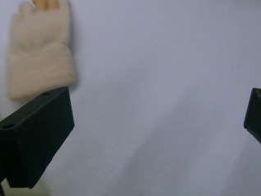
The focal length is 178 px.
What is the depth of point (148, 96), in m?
0.185
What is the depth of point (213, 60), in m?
0.200
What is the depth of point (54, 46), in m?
0.202
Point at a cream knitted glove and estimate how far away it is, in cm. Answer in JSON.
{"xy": [39, 57], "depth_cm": 19.7}
